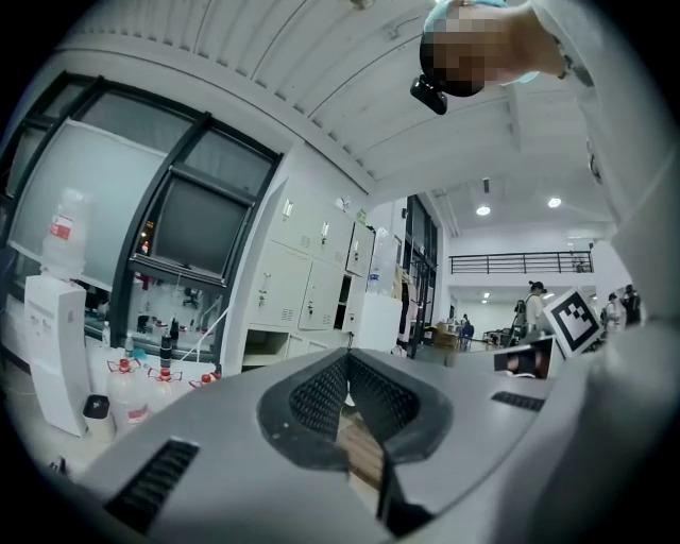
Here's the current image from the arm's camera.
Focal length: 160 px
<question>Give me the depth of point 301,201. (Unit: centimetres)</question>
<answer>Approx. 94.0 centimetres</answer>
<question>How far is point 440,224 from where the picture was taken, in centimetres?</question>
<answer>Approx. 556.7 centimetres</answer>
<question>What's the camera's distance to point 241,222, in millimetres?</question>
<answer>Approx. 1340 millimetres</answer>
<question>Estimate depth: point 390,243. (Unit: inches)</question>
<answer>Approx. 64.8 inches</answer>
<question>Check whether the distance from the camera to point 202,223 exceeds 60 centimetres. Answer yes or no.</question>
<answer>Yes</answer>
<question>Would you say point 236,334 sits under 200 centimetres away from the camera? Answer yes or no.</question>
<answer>Yes</answer>
